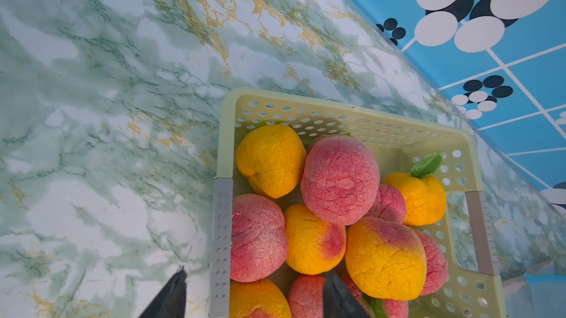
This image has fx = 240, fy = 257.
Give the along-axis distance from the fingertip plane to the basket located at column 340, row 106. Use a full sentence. The approach-axis offset between the TCP and the basket is 5.9 inches.
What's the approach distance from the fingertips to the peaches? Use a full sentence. Ignoring sideways offset, the peaches are ahead of the fingertips along the approach axis by 3.1 inches.
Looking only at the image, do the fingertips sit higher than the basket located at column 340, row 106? No.
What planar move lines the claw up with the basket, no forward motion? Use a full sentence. In the wrist camera view, aligning the jaws with the basket takes a move of 3.3 inches right and 0.9 inches up.
